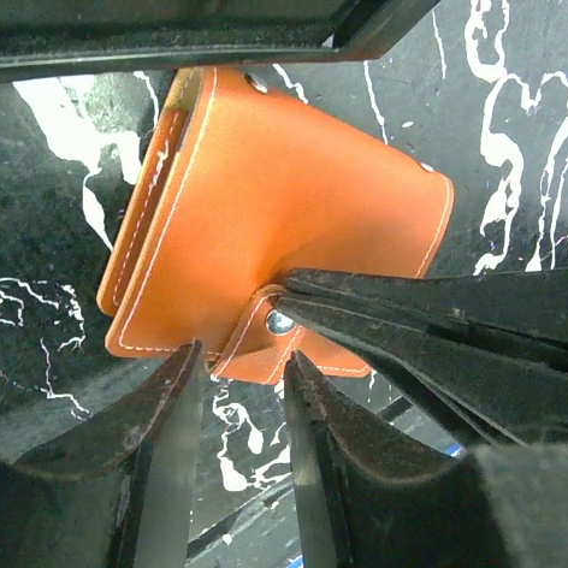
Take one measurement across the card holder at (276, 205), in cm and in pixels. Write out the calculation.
Physical span ≈ 8.0 cm
Edge pixels: (225, 377), (325, 113)
Apparent span = √((325 - 225)² + (377 - 113)²) = 282 px
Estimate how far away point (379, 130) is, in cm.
16.8
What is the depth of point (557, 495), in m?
0.032
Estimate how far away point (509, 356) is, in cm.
10.4
